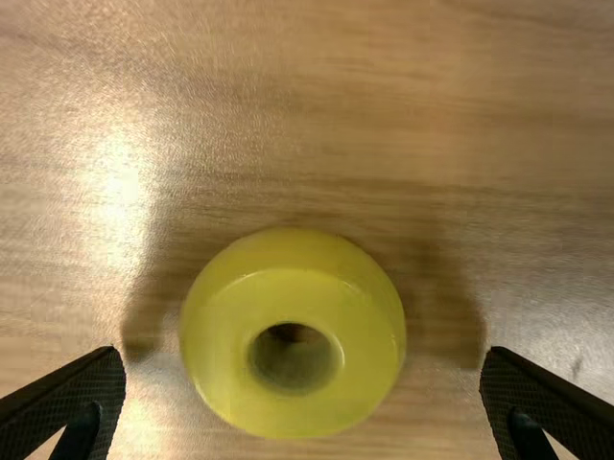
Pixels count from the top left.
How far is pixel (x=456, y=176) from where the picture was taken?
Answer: Roughly 8.1cm
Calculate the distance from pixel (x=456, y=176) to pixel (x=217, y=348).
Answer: Roughly 6.2cm
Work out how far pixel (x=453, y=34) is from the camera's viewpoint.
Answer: Roughly 7.2cm
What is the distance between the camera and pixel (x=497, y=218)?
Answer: Roughly 8.4cm
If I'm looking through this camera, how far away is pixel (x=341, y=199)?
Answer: Roughly 8.4cm
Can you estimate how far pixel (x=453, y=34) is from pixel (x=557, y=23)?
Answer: Roughly 2.0cm
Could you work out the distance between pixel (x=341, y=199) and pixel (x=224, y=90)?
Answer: Roughly 3.4cm
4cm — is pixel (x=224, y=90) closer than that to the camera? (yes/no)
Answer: No
